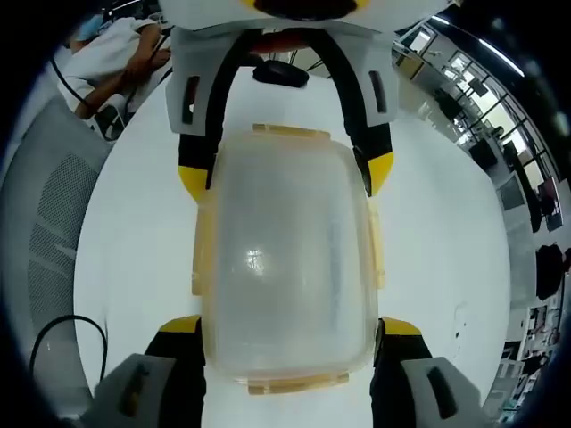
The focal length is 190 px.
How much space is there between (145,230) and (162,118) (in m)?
0.181

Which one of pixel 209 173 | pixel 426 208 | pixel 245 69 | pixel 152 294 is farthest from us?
pixel 245 69

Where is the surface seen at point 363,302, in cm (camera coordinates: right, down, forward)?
(6.8, 6.6, 14.8)

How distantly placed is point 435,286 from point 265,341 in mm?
246

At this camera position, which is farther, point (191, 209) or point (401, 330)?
point (191, 209)

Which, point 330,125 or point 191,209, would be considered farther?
point 330,125

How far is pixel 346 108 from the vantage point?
3.82 inches

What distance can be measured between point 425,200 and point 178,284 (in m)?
0.353

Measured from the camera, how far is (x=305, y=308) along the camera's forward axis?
0.456ft

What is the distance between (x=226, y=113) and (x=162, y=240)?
189mm

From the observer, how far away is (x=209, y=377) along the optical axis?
0.372ft

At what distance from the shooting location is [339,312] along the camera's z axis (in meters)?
0.142

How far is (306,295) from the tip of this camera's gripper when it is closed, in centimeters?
1.6

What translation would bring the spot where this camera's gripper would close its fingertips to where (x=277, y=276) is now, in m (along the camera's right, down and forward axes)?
(-0.019, -0.017, 0.017)

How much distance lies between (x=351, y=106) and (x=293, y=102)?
0.664 ft

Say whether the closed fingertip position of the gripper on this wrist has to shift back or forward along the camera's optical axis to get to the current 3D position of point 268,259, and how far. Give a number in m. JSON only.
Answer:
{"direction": "forward", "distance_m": 0.021}

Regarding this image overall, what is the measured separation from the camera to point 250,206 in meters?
0.159

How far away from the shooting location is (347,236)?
0.546ft

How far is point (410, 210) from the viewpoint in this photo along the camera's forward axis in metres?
0.227

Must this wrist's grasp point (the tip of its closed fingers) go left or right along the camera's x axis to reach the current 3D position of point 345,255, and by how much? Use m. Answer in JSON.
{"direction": "right", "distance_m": 0.041}

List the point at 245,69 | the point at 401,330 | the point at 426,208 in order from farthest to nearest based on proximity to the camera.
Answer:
the point at 245,69, the point at 426,208, the point at 401,330

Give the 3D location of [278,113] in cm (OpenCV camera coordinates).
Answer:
(-1.2, -16.6, 23.5)

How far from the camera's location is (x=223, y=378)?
11.1 cm

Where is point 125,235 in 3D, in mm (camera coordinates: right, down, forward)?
(-178, 8, 150)

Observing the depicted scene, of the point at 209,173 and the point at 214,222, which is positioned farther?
the point at 214,222

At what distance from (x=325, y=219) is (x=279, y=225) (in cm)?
4.2

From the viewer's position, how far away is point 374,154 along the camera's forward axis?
110 mm
